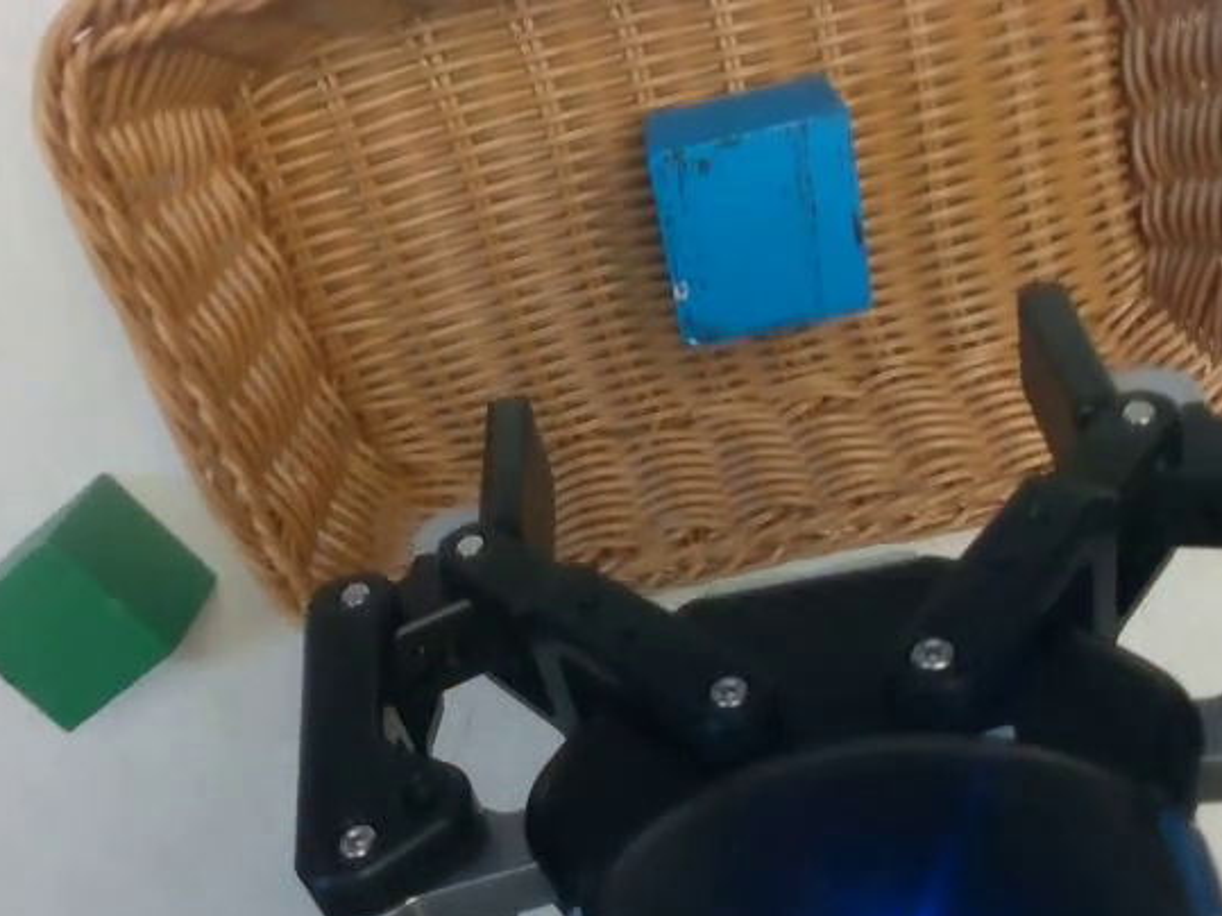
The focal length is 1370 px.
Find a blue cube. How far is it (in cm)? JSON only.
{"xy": [756, 209], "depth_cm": 34.2}
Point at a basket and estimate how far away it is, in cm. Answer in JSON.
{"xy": [198, 273], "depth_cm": 37.4}
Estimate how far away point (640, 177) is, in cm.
39.1
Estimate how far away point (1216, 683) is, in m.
0.474
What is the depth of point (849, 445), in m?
0.402
